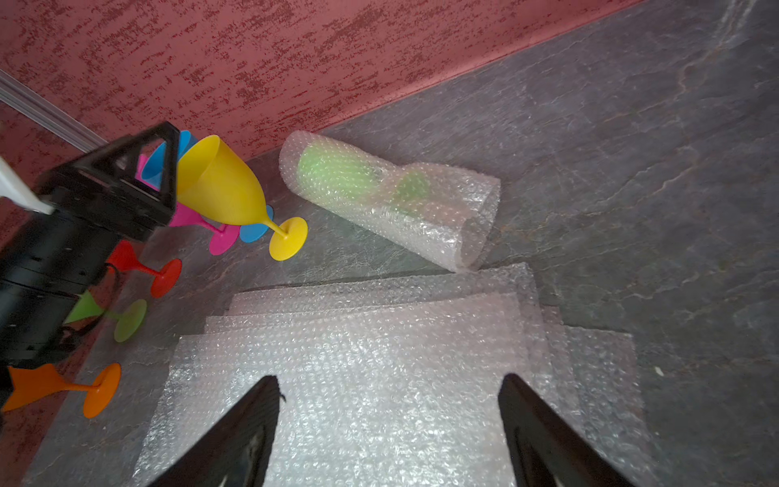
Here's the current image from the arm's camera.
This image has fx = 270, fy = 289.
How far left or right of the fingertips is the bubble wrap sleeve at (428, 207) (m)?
0.041 meters to the right
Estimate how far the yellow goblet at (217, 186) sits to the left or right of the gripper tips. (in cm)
19.1 centimeters to the left
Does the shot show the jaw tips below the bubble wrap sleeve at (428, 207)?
yes
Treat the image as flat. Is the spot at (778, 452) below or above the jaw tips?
below
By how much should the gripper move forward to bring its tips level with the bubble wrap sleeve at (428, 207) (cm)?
19.1 centimeters
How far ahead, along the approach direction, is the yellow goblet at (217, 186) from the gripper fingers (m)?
0.235 meters
